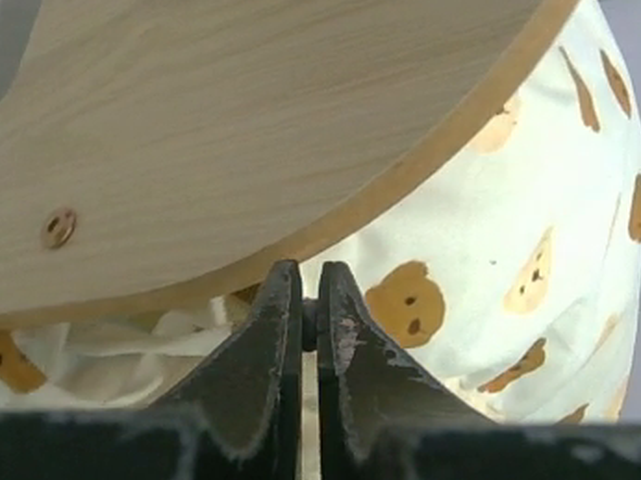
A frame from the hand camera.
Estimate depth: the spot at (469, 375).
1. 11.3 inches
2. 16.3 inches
1
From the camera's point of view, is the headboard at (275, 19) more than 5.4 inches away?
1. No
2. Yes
2
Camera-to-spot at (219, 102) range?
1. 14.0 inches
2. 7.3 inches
2
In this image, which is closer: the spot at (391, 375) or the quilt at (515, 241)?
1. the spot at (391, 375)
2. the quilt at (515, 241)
1
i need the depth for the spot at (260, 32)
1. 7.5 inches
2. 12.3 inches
1
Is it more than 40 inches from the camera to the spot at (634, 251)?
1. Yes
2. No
2
